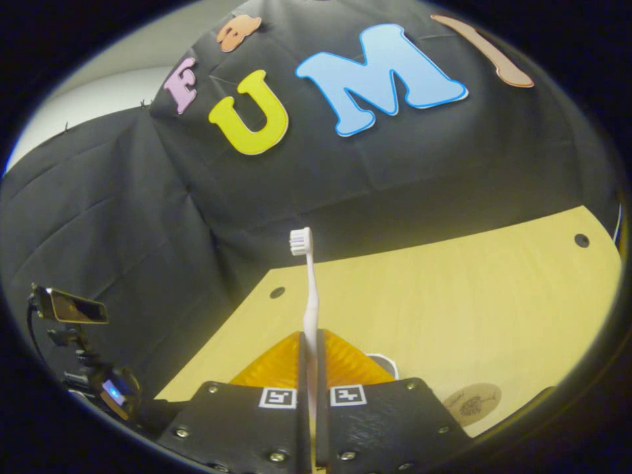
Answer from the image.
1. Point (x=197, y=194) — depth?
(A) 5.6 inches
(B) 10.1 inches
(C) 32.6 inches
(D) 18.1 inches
(C) 32.6 inches
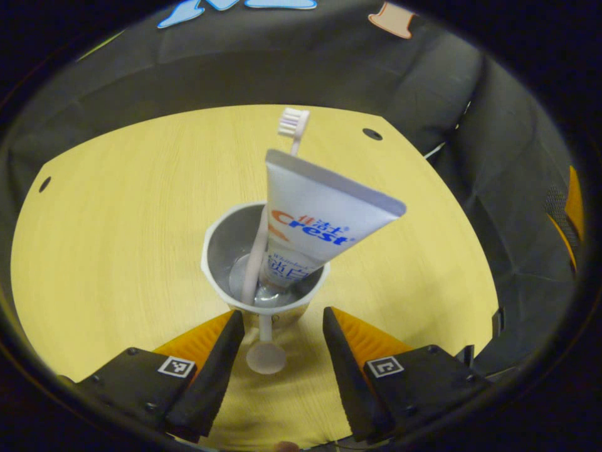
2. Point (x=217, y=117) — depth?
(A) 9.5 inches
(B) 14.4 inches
(B) 14.4 inches
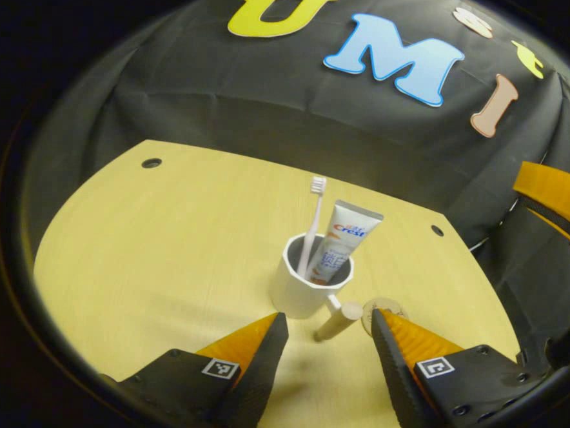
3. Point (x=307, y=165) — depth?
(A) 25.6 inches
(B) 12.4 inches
(A) 25.6 inches
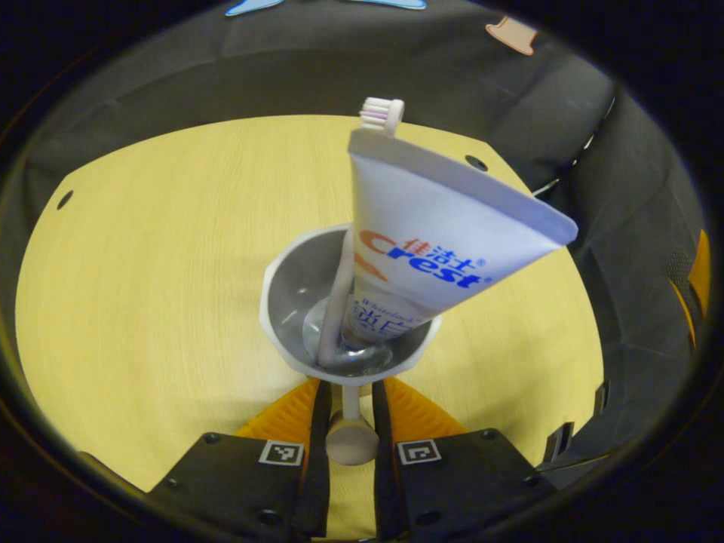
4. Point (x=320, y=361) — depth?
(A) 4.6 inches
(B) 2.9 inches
(A) 4.6 inches
